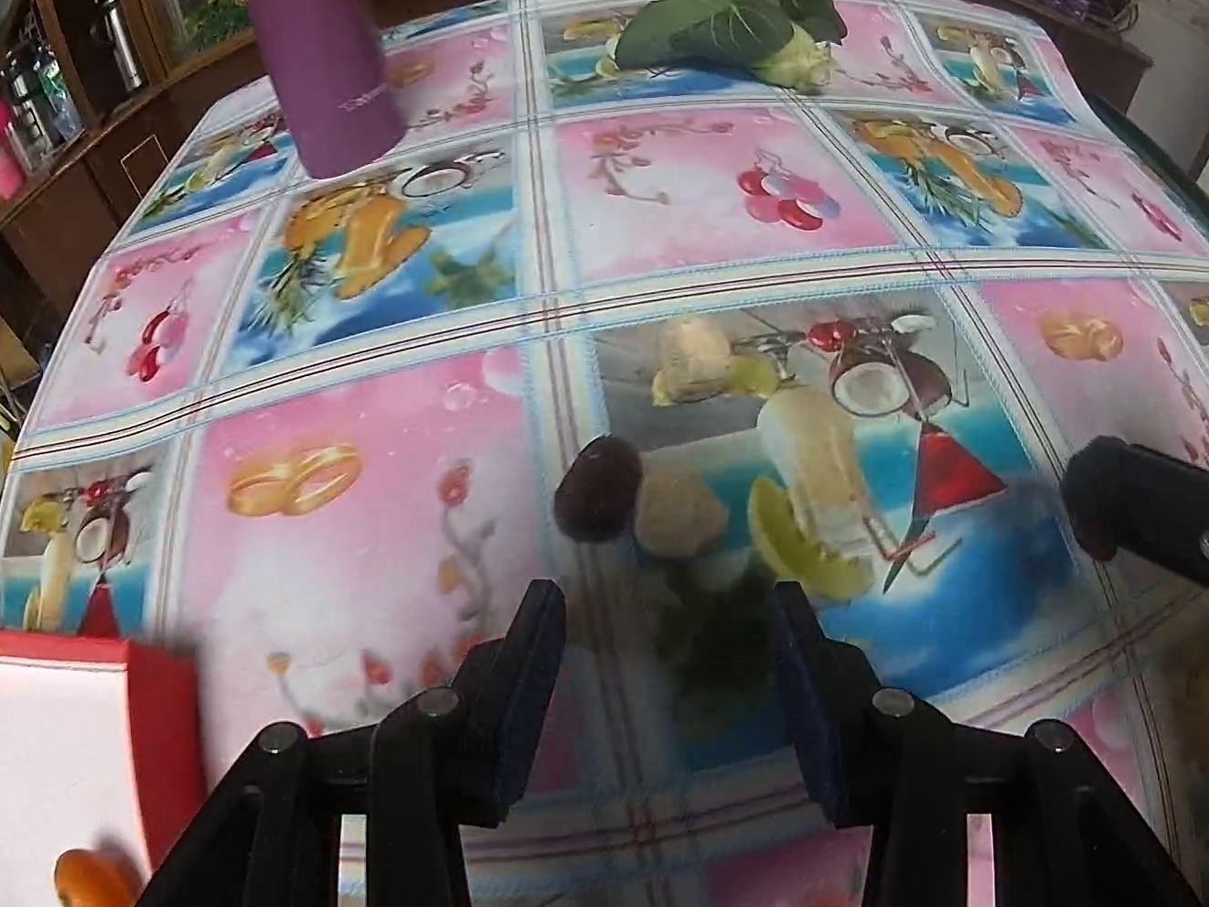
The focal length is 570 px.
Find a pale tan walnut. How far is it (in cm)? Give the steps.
Pixel: (675, 512)
Opposite edges: (636, 503), (728, 517)
Size in pixels = √((728 - 636)² + (517 - 503)²) = 93 px
Actual size ≈ 2.4 cm
Distance = focal length × actual size / size in pixels = 570 × 2.4 / 93 = 14.7 cm
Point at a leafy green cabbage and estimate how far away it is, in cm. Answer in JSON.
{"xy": [732, 26], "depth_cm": 25.2}
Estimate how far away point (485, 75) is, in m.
0.287
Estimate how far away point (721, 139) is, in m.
0.239
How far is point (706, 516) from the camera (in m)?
0.138
